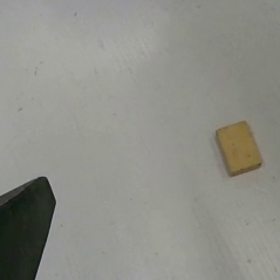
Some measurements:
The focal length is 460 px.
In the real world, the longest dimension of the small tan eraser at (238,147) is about 36 mm.
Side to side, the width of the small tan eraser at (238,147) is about 24 mm.
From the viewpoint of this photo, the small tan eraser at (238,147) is 309 mm away.
